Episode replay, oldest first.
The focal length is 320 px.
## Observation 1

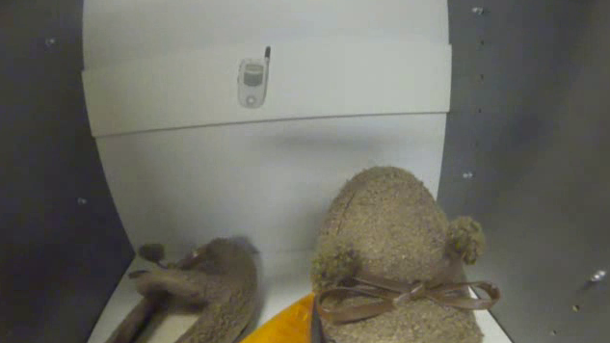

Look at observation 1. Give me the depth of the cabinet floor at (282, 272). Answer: ~29.1 centimeters
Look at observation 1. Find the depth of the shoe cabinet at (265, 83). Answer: ~25.0 centimeters
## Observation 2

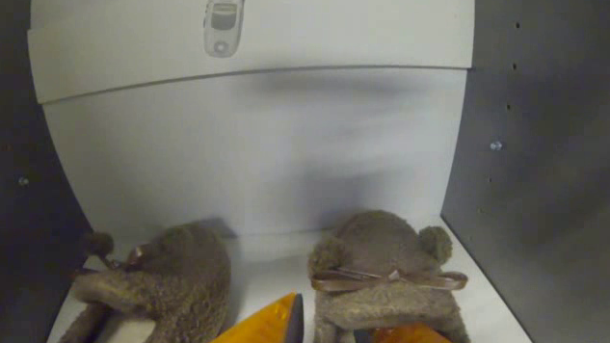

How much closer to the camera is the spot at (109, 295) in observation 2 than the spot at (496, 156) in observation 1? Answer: 7.9 centimeters
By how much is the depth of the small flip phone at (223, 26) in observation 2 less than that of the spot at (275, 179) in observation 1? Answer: 10.9 centimeters
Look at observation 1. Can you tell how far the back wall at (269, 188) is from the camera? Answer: ~28.9 centimeters
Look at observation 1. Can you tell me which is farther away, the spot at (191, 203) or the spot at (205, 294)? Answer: The spot at (191, 203)
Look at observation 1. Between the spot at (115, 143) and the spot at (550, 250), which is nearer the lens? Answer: The spot at (550, 250)
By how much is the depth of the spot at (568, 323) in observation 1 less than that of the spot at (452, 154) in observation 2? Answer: 12.4 centimeters
